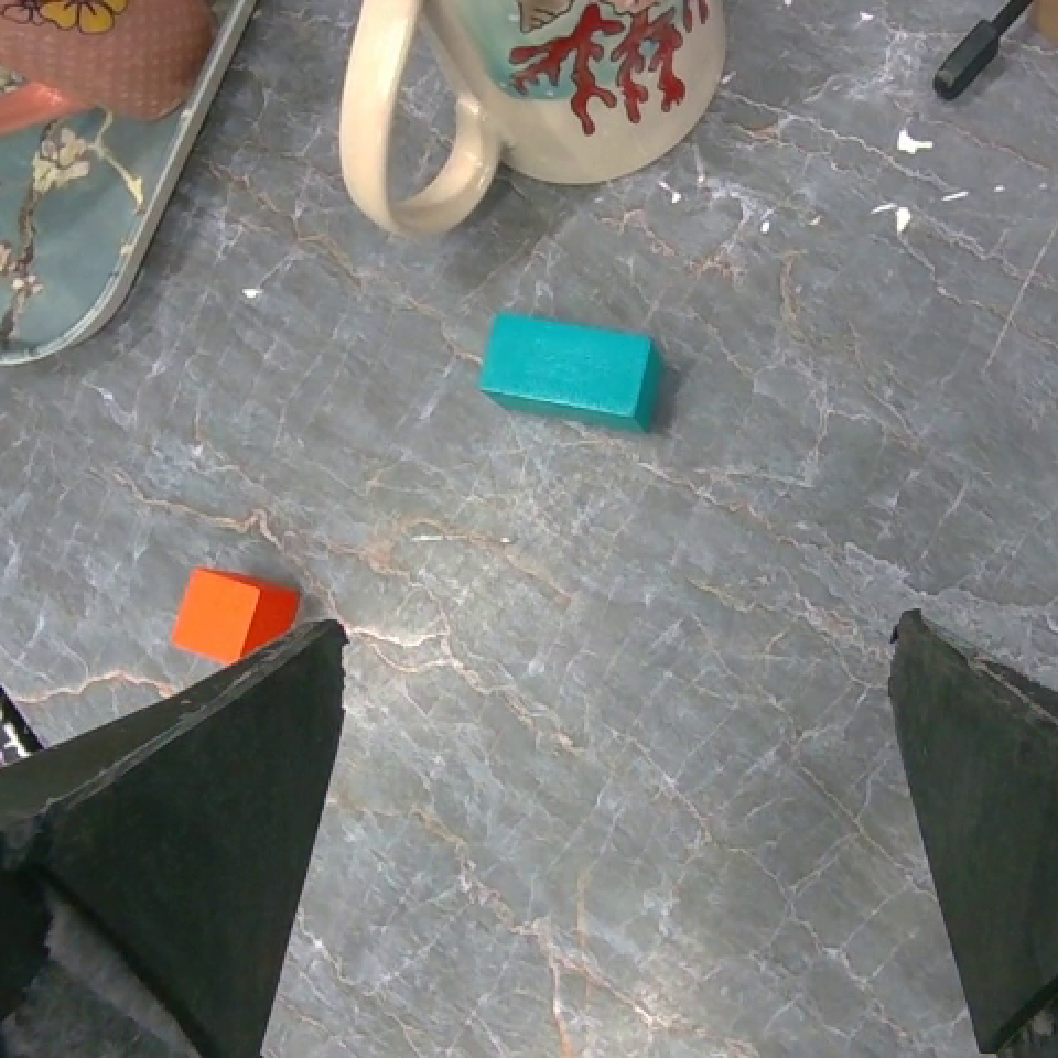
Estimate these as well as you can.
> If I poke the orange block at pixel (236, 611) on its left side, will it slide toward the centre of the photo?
yes
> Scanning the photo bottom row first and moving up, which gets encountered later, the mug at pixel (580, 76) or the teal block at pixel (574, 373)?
the mug
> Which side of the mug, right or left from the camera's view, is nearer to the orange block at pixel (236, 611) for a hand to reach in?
left
